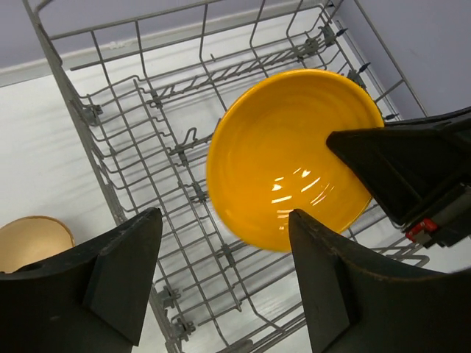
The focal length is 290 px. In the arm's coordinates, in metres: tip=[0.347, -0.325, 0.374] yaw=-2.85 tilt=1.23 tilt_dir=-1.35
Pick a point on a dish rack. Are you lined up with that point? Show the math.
Dish rack: at (148, 97)
Going straight down, the gripper lands at: (192, 258)
Error right in the picture: about -0.093 m
Error up in the picture: about 0.281 m
Picture right, in the arm's axes = (cos(yaw), sin(yaw)) = (cos(-2.85), sin(-2.85)) = (-0.958, -0.287)
Picture up, in the arm's axes = (-sin(yaw), cos(yaw)) = (0.287, -0.958)
Move = error right * picture right + error up * picture up = -0.093 * (-0.958, -0.287) + 0.281 * (0.287, -0.958) = (0.170, -0.243) m
New position = tip + move = (0.347, -0.325) + (0.170, -0.243) = (0.517, -0.568) m
Length of the move = sqrt(0.170^2 + (-0.243)^2) = 0.297 m
Lined up (within 0.02 m)? 0.297 >= 0.02, so no
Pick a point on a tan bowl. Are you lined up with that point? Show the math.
Tan bowl: at (32, 239)
Going straight down, the gripper lands at: (192, 258)
Error right in the picture: about -0.238 m
Error up in the picture: about 0.024 m
Picture right, in the arm's axes = (cos(yaw), sin(yaw)) = (cos(-2.85), sin(-2.85)) = (-0.958, -0.287)
Picture up, in the arm's axes = (-sin(yaw), cos(yaw)) = (0.287, -0.958)
Move = error right * picture right + error up * picture up = -0.238 * (-0.958, -0.287) + 0.024 * (0.287, -0.958) = (0.235, 0.045) m
New position = tip + move = (0.347, -0.325) + (0.235, 0.045) = (0.582, -0.280) m
Length of the move = sqrt(0.235^2 + 0.045^2) = 0.239 m
Lined up (within 0.02 m)? 0.239 >= 0.02, so no
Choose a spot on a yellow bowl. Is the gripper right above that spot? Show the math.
Yellow bowl: at (272, 165)
Going straight down, the gripper lands at: (192, 258)
Error right in the picture: about 0.044 m
Error up in the picture: about 0.048 m
Picture right, in the arm's axes = (cos(yaw), sin(yaw)) = (cos(-2.85), sin(-2.85)) = (-0.958, -0.287)
Picture up, in the arm's axes = (-sin(yaw), cos(yaw)) = (0.287, -0.958)
Move = error right * picture right + error up * picture up = 0.044 * (-0.958, -0.287) + 0.048 * (0.287, -0.958) = (-0.028, -0.059) m
New position = tip + move = (0.347, -0.325) + (-0.028, -0.059) = (0.319, -0.384) m
Length of the move = sqrt((-0.028)^2 + (-0.059)^2) = 0.065 m
Lined up (within 0.02 m)? 0.065 >= 0.02, so no
